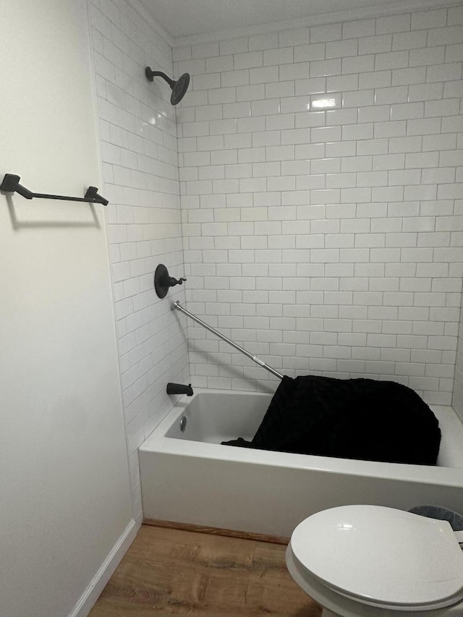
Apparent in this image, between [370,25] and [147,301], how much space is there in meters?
1.84

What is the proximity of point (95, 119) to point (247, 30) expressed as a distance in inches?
46.2

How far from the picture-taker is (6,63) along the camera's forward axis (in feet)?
3.65

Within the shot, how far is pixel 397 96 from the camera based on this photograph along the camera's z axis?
2.05 meters

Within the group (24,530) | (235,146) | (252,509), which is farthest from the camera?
(235,146)

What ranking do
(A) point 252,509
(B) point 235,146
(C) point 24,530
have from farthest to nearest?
(B) point 235,146, (A) point 252,509, (C) point 24,530

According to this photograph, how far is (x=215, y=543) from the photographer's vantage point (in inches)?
75.7

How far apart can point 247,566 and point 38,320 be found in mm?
1443

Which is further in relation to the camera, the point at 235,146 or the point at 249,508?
the point at 235,146

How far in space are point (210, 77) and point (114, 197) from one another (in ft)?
3.64

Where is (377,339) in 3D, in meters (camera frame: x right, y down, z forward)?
(0.87, 0.19, 2.31)

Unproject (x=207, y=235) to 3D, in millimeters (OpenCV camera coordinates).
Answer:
(-153, -460, 2445)

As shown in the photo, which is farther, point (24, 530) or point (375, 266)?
point (375, 266)

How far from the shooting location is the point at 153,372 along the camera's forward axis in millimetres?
2098

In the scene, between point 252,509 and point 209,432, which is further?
point 209,432

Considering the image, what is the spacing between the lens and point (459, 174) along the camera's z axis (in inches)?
80.5

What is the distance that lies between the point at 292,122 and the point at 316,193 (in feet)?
1.37

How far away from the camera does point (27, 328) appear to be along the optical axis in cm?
121

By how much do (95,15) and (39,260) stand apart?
3.40 ft

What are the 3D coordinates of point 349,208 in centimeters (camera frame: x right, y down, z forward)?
(67, -57, 221)

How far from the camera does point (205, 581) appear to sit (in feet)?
5.62

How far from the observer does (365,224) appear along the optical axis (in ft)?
7.22

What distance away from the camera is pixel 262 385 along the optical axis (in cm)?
255
